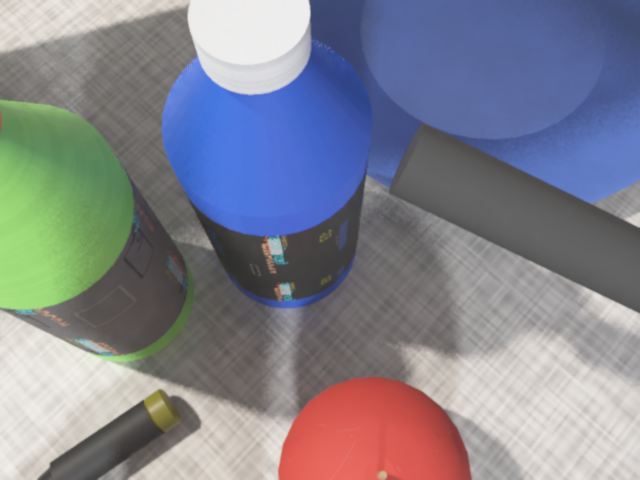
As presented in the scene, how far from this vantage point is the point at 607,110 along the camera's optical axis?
13.08 inches

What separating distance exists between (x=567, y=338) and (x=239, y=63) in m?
0.22

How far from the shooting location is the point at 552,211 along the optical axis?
0.17 metres

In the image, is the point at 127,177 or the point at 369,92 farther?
the point at 369,92

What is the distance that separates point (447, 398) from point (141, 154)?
194mm

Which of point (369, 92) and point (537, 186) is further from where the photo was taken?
point (369, 92)

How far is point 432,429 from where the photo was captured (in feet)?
0.76

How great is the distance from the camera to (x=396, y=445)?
223 mm

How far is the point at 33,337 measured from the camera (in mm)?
305

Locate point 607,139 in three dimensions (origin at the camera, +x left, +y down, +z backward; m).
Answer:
(-0.142, -0.050, -0.322)

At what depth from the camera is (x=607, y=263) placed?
176 millimetres

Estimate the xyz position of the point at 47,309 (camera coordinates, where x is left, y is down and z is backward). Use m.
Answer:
(0.086, 0.022, -0.206)

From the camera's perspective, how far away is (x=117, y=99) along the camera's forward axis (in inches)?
13.67

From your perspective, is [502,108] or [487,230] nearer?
[487,230]

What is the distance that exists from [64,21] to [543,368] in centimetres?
31.3

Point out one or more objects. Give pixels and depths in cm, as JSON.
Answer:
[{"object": "bottle", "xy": [271, 148], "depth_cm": 18.2}]

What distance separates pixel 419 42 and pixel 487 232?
0.663 ft

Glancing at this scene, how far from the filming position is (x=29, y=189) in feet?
0.56
